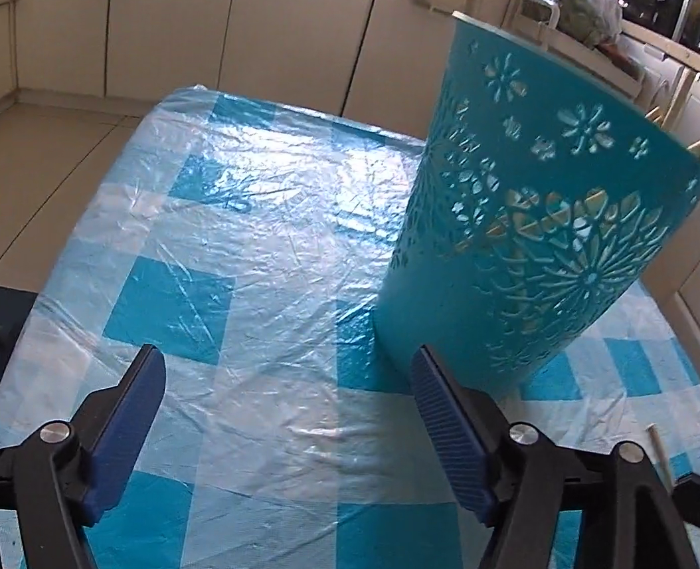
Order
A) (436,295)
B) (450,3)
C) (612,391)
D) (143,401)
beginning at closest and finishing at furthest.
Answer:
(143,401)
(436,295)
(612,391)
(450,3)

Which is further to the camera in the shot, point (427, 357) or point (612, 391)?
point (612, 391)

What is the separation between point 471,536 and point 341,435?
7.8cm

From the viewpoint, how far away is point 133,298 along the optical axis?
180mm

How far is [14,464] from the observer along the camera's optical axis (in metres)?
0.05

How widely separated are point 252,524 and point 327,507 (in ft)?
0.10

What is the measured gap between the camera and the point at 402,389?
0.652ft

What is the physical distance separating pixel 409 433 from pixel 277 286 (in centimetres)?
10.4

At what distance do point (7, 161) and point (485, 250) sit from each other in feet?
3.93

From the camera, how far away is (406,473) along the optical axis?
16.6 centimetres

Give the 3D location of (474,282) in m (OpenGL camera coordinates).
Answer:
(0.048, 0.000, -0.153)

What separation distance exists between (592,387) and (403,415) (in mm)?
151

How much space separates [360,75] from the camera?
3.390ft

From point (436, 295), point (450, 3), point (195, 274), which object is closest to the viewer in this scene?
point (436, 295)

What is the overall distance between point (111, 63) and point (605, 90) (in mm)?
1287

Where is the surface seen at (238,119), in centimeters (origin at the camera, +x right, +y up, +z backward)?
(-9.6, 14.5, -33.1)

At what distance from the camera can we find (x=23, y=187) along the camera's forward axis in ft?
2.46

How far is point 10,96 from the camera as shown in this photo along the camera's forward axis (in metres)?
0.90

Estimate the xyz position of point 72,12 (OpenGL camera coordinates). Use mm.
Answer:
(-780, 784, -780)

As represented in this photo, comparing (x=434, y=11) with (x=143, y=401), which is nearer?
(x=143, y=401)

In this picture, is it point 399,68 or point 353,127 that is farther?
point 399,68

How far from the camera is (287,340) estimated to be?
0.648 feet

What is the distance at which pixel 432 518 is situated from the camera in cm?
15.3
